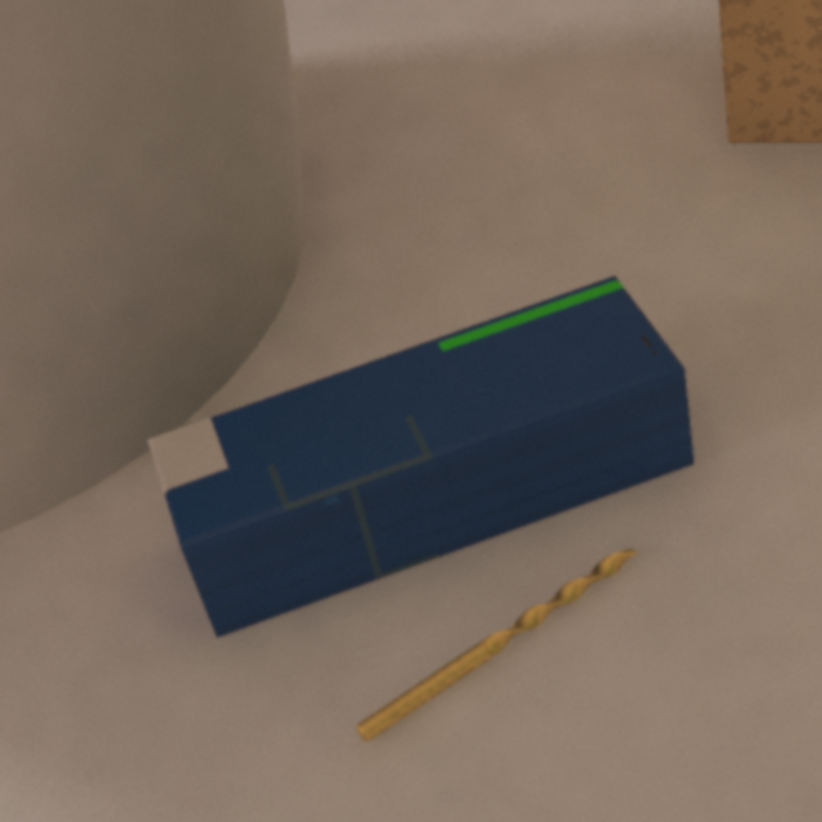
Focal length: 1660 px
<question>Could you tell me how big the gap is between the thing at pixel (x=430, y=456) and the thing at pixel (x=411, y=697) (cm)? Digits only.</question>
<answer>1.4</answer>
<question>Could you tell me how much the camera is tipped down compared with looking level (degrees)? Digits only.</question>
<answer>40</answer>
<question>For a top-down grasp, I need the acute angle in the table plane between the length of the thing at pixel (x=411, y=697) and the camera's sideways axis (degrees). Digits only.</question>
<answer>35</answer>
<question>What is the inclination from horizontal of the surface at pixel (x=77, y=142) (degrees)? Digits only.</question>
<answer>85</answer>
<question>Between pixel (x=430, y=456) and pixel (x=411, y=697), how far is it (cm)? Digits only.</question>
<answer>3.9</answer>
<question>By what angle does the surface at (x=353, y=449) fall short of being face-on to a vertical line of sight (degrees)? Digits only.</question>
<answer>0</answer>
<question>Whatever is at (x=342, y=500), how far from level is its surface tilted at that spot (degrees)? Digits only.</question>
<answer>88</answer>
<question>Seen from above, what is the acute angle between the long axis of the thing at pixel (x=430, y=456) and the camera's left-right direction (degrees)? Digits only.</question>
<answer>18</answer>
